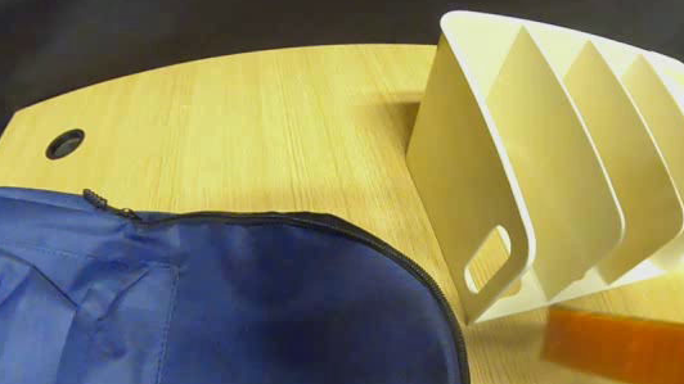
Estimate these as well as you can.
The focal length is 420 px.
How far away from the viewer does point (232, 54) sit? 22.7 inches
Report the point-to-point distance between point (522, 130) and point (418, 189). 5.0 inches
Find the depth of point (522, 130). 14.0 inches
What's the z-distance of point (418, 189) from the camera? 16.5 inches
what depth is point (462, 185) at 12.4 inches
